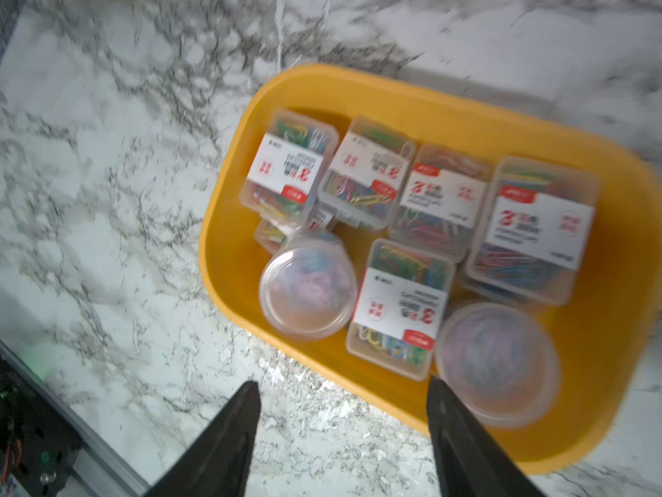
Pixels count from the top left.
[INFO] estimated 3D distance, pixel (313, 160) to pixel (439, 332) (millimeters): 130
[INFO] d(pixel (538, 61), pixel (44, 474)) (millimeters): 558
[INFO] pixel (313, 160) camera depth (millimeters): 189
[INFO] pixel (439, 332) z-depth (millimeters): 162
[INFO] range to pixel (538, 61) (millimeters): 200
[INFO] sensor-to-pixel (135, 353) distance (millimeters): 288
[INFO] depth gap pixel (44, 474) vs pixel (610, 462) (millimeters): 116
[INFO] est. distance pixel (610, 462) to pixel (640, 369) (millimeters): 59
